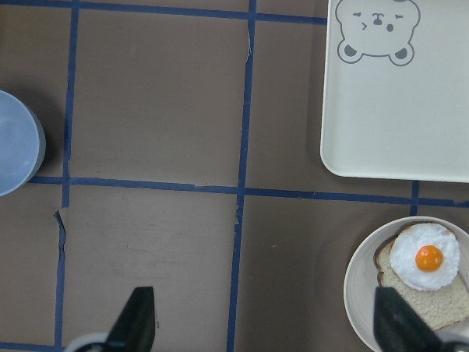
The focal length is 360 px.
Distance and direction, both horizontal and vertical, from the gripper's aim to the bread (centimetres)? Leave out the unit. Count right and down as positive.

(27.5, 16.3)

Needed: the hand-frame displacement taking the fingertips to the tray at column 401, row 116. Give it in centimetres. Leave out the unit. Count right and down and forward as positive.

(21.9, -9.0, 34.7)

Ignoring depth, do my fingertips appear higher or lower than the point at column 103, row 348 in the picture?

Higher

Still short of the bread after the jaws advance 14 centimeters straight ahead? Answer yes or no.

Yes

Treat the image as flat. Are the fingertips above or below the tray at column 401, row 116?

Below

